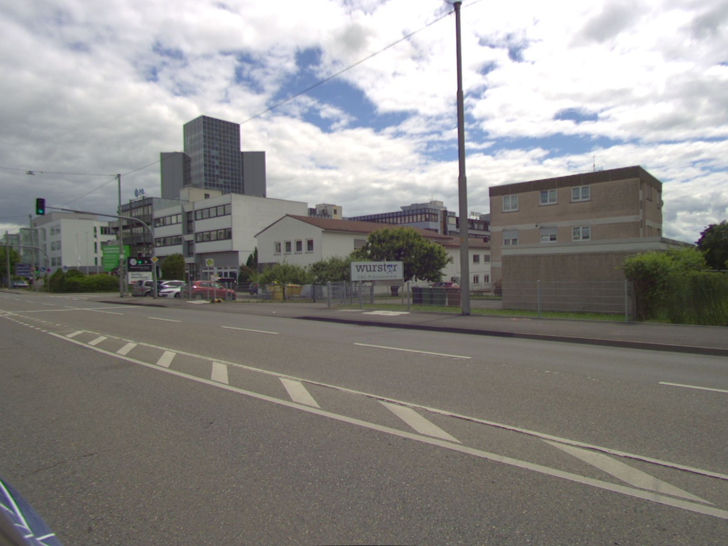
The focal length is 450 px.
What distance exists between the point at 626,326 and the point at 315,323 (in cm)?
932

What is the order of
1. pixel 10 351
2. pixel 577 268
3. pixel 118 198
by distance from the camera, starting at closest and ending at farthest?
pixel 10 351 < pixel 577 268 < pixel 118 198

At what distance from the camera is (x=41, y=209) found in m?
27.7

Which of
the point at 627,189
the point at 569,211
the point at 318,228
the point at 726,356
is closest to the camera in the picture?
the point at 726,356

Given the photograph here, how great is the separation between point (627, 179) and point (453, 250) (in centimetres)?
3117

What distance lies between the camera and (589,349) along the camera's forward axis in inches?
358

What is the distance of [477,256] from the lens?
66947 millimetres

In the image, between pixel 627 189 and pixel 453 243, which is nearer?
pixel 627 189

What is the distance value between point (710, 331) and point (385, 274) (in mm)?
14740

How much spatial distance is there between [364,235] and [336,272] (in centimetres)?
1527

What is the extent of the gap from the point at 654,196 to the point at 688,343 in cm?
3145

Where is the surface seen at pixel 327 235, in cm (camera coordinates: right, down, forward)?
(-366, -362, 4558)

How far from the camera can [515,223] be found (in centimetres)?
3681

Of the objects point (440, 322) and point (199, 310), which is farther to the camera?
point (199, 310)

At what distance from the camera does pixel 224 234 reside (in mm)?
72782

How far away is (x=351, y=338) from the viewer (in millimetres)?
11398

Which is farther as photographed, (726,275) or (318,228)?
(318,228)

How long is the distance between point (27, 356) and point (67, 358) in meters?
1.06

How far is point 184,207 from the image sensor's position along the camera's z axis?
7566 cm

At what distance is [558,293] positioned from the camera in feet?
61.1

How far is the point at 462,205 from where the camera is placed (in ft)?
48.9

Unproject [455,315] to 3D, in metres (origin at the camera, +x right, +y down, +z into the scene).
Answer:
(3.07, 1.41, 15.29)

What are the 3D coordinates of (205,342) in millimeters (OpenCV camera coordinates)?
(-3782, 1608, 10866)
